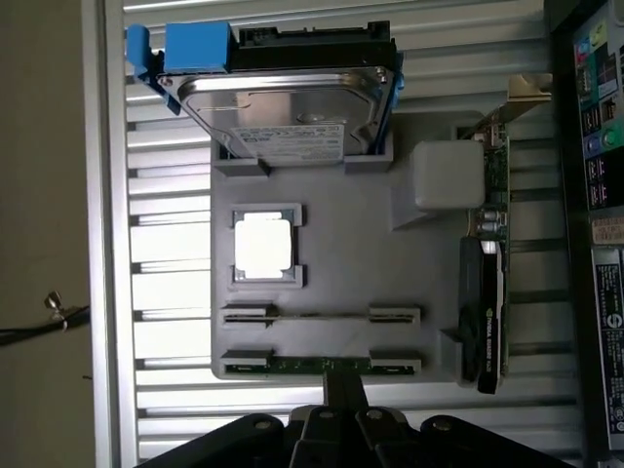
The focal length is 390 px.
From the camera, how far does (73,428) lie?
1.208m

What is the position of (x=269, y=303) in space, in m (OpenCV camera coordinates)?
(-0.033, 0.051, 0.301)

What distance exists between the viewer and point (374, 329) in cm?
29.4

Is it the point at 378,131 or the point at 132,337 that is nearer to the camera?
the point at 378,131

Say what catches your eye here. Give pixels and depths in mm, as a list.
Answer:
- floor (45, 194): 1260 mm

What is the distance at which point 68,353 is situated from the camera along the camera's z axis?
1.215 m

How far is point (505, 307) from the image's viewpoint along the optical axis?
0.709 feet

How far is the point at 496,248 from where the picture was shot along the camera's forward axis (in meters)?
0.220

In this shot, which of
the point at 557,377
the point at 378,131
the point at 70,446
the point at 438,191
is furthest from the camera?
the point at 70,446

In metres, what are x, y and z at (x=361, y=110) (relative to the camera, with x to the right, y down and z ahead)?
(0.024, -0.062, 0.185)

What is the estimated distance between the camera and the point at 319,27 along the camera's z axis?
31.7 centimetres

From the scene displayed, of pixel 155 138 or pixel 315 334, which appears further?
pixel 155 138

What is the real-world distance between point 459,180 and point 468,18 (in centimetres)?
22.4

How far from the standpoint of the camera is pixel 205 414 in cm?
31.0

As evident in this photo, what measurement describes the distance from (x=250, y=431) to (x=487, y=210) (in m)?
0.190

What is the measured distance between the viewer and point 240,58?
0.157 metres

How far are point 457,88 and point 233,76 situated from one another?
0.216 meters

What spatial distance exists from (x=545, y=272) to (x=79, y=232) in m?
1.321
